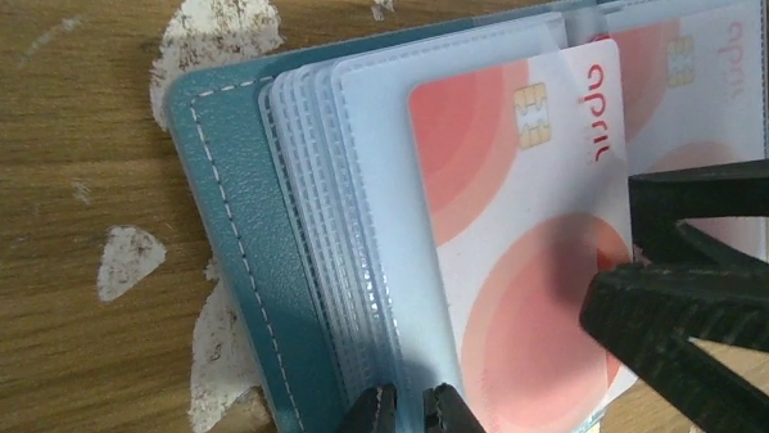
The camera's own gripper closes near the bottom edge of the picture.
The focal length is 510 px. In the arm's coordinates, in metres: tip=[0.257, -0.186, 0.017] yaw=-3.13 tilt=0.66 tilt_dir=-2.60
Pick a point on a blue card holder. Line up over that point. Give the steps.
Blue card holder: at (227, 207)
Where the gripper would land: (409, 418)
Offset right in the image ≈ -0.031 m
Offset up in the image ≈ 0.041 m
Image right, in the arm's axes = (cos(yaw), sin(yaw)) = (cos(-3.13), sin(-3.13)) = (-1.000, -0.012)
Image up, in the arm's axes = (-sin(yaw), cos(yaw)) = (0.012, -1.000)
Move = offset right × image right + offset up × image up = -0.031 × (-1.000, -0.012) + 0.041 × (0.012, -1.000) = (0.031, -0.041) m
Goal = tip + move = (0.257, -0.186) + (0.031, -0.041) = (0.288, -0.227) m
Length of the move = √(0.031² + (-0.041)²) = 0.051 m
Lined up before moving (within 0.02 m)? 0.051 ≥ 0.02, so no
